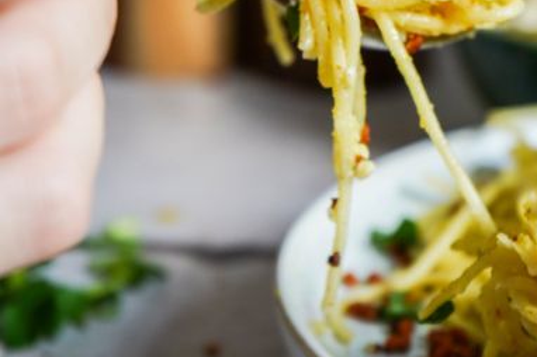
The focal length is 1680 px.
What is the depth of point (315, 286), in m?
0.47
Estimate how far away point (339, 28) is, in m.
0.43
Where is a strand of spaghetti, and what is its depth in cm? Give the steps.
Position in the image: (430, 120)
Edges: (377, 13), (489, 232)
Apparent size = √((489 - 377)² + (232 - 13)²) = 246 px
Physical size ≈ 6.4 cm
Distance = focal length × physical size / apparent size = 1680 × 6.4 / 246 = 43.7 cm
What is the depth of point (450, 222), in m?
0.53
